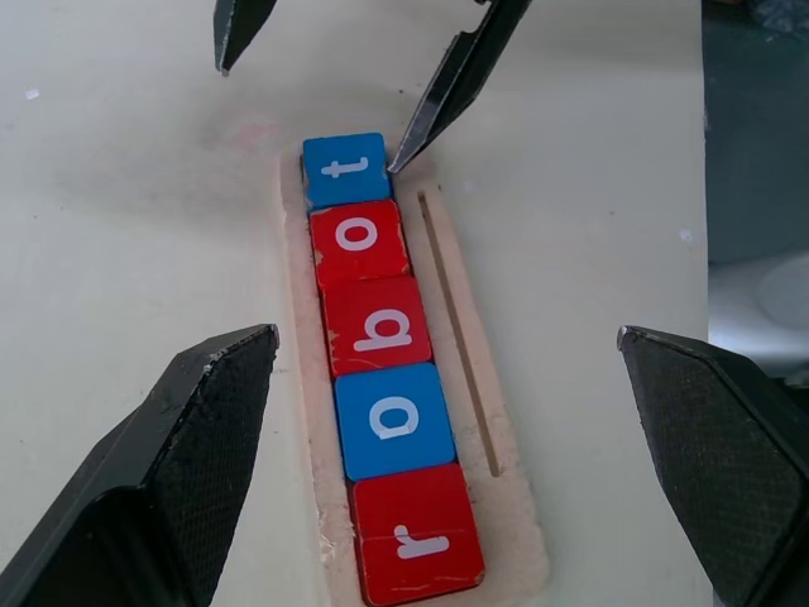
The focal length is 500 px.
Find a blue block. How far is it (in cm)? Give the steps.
Location: (392, 410)
Endpoints: (340, 430), (445, 409)
Size in pixels = √((445 − 340)² + (430 − 409)²) = 107 px
Actual size ≈ 3.1 cm
Distance = focal length × actual size / size in pixels = 500 × 3.1 / 107 = 14.5 cm
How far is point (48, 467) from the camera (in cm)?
13.9
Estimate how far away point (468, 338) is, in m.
0.16
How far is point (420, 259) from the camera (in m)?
0.17
